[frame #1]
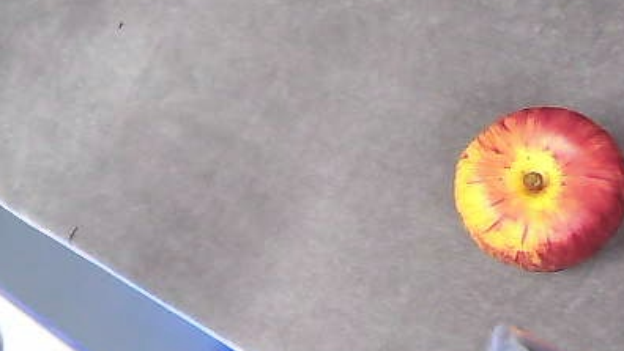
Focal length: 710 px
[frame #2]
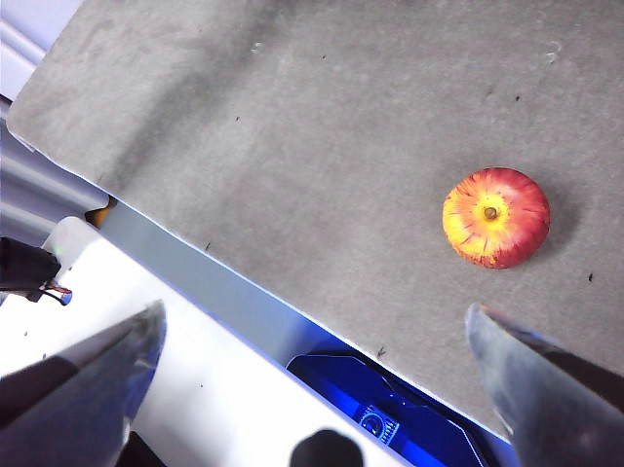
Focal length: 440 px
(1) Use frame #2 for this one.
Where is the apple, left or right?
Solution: right
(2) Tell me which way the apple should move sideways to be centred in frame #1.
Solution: left
